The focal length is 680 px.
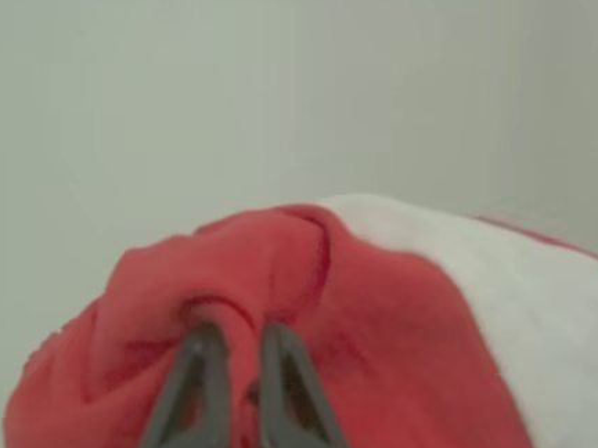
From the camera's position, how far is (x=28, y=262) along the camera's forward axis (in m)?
0.421

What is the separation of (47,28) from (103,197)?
0.370 ft

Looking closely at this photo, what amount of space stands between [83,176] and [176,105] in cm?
9.5

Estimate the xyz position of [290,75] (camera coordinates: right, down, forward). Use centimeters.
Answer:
(-0.9, -12.1, 58.3)

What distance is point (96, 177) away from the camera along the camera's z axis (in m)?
0.458

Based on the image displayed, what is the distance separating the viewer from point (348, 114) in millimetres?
640

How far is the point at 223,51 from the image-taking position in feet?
1.761

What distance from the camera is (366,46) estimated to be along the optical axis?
2.133 ft

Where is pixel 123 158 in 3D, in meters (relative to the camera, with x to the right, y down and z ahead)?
(-0.123, -0.046, 0.474)

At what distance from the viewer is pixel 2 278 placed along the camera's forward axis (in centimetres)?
40.6

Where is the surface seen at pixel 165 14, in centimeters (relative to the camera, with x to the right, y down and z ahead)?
(-9.6, -14.9, 49.9)

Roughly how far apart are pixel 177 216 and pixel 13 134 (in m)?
0.139

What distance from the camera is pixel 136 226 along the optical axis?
48.3 cm

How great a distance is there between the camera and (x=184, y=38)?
20.08 inches

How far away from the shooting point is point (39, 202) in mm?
428
